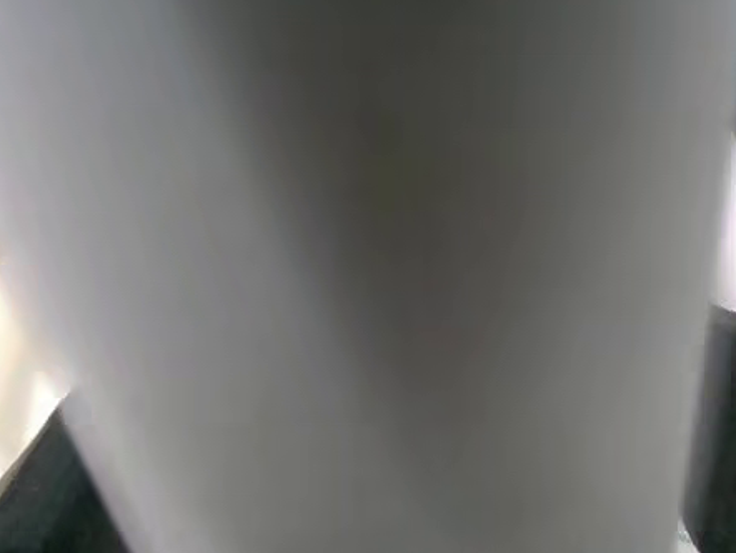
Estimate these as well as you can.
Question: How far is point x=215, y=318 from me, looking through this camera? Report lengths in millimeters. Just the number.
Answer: 48

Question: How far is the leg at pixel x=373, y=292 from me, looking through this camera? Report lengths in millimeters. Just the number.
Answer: 44

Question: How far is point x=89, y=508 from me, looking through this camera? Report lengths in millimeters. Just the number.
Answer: 64

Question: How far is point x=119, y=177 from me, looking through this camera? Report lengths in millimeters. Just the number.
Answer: 48

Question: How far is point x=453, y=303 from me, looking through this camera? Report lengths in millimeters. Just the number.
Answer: 45

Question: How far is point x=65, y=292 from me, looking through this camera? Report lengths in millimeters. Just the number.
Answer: 54

